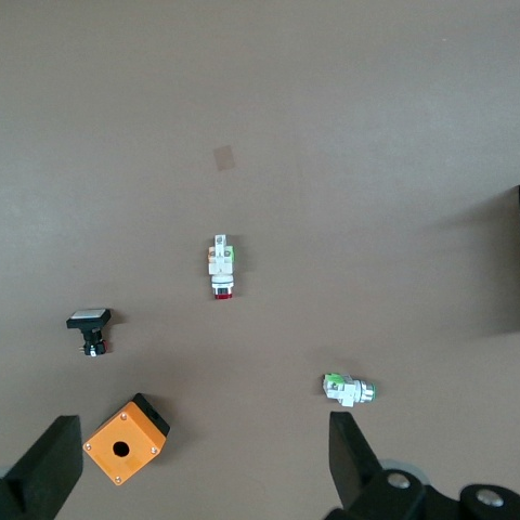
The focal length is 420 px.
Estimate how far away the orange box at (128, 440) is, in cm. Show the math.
Physical size ≈ 7.4 cm
Edges: (109, 418), (148, 462)
Size in pixels = √((148 - 109)² + (462 - 418)²) = 59 px
Distance from the camera = focal length · physical size / size in pixels = 420 · 7.4 / 59 = 52.7 cm
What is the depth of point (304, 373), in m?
0.569
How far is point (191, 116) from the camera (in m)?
0.545
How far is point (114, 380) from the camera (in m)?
0.588
